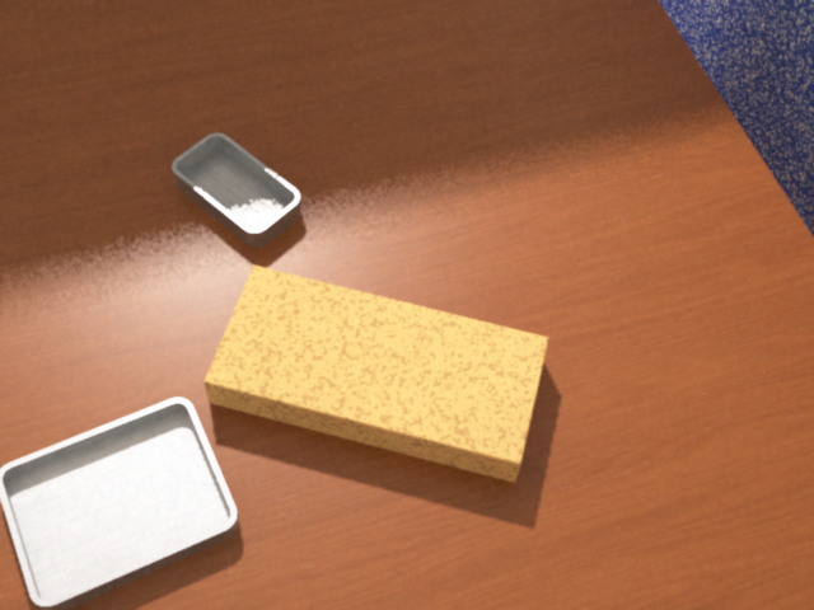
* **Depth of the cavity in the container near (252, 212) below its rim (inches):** 0.6
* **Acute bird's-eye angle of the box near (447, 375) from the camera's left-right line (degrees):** 15
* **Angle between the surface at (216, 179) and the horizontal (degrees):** 0
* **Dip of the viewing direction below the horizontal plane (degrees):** 58
